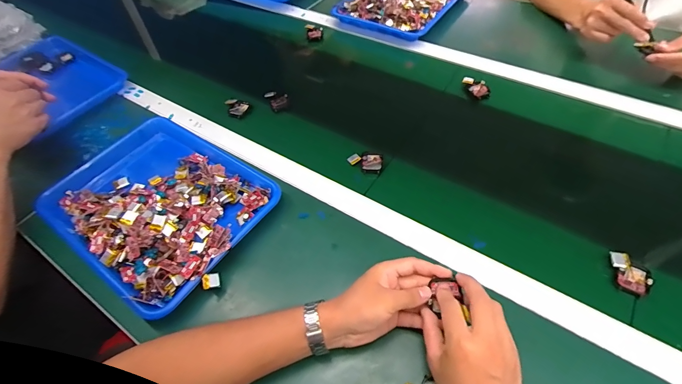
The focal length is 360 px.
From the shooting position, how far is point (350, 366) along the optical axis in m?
0.41

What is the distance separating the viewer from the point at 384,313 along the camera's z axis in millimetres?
378

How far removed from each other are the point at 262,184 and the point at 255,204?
0.159 ft

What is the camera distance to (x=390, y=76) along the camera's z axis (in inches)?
47.62

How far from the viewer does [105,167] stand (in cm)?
61.6

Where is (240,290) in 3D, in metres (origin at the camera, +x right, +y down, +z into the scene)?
(-0.135, 0.133, 0.479)

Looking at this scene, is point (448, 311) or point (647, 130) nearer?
point (448, 311)

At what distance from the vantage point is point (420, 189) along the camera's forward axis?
596 mm

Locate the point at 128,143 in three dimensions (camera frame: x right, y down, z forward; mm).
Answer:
(-377, -85, 631)

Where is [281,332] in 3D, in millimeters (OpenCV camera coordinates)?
(-64, 150, 380)

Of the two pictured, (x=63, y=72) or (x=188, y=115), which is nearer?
(x=188, y=115)

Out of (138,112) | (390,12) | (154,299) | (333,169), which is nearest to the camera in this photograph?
(154,299)

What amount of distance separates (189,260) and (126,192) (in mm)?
198

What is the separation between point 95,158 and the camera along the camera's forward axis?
1.997 ft

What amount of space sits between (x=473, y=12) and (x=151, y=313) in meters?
0.94

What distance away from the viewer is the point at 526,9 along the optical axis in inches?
34.15

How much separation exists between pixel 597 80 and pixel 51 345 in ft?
4.35

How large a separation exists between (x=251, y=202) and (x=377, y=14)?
0.56 metres

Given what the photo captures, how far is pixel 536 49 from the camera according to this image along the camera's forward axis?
0.85 m

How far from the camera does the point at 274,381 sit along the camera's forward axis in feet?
1.30

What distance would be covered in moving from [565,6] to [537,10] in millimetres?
113

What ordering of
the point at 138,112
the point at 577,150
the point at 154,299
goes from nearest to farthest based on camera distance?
the point at 154,299 → the point at 138,112 → the point at 577,150

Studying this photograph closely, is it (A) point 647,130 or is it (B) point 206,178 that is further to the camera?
(A) point 647,130
